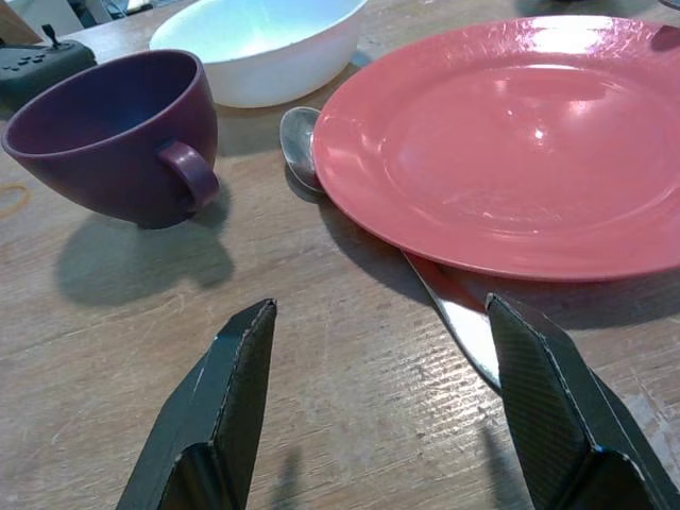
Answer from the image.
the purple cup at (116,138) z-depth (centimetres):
17.6
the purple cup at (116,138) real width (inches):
3.3
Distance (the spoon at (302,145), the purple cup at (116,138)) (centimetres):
9.5
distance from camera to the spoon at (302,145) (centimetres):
23.9
